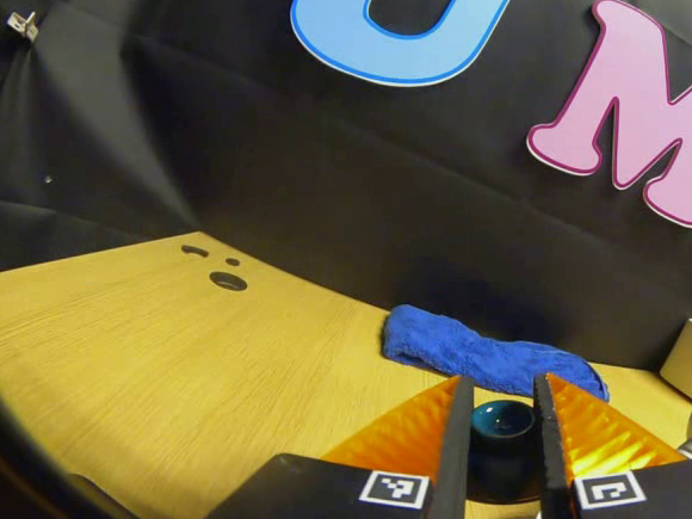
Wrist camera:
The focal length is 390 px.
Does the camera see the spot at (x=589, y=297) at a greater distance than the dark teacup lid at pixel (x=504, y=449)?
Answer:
Yes
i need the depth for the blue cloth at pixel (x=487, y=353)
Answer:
Around 51.1 centimeters
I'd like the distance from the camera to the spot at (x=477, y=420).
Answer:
Around 11.6 centimeters
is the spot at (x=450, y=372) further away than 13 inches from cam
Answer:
Yes
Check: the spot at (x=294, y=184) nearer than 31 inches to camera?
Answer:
Yes
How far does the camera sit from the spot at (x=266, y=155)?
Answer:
Around 56.7 centimeters
